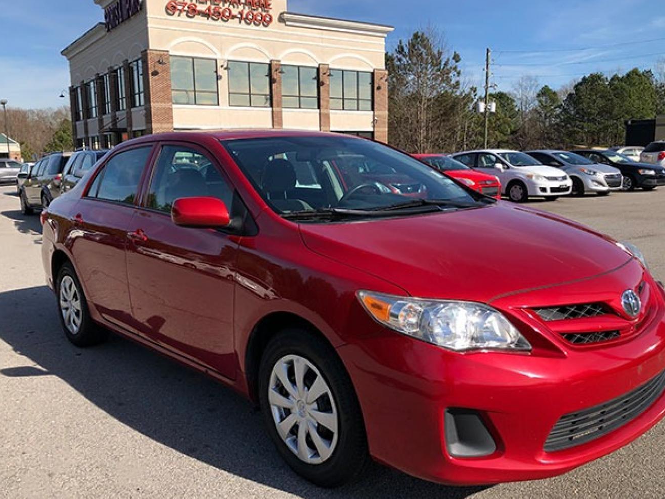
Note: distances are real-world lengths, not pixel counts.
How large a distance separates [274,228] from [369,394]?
978 mm

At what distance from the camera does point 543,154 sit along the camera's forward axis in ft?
63.5

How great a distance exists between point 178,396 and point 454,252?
7.35ft

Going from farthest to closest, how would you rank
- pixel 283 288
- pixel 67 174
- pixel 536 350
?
pixel 67 174
pixel 283 288
pixel 536 350

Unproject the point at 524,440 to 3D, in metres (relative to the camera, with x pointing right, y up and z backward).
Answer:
(0.74, -0.74, -2.29)

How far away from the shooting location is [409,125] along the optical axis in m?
46.9

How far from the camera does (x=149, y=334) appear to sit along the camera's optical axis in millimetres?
3893

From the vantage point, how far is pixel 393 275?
96.3 inches

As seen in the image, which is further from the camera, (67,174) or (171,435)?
(67,174)

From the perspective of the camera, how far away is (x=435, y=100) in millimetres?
47224

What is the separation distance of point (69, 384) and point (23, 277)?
14.2ft

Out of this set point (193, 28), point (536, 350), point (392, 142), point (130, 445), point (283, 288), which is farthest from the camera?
point (392, 142)

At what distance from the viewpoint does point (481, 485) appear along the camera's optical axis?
2738 mm

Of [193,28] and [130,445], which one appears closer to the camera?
[130,445]

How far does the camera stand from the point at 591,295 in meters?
2.48

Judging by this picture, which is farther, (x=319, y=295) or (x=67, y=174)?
(x=67, y=174)

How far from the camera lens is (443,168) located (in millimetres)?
15345

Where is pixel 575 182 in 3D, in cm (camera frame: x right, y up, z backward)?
(753, 207, -1831)

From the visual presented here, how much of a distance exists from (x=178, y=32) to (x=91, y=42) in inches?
491

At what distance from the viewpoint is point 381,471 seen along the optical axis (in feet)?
9.63

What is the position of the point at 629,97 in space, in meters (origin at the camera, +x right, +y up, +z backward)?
(28.53, 14.65, -56.81)

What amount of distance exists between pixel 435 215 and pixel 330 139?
114 cm

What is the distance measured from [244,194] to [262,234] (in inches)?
13.2
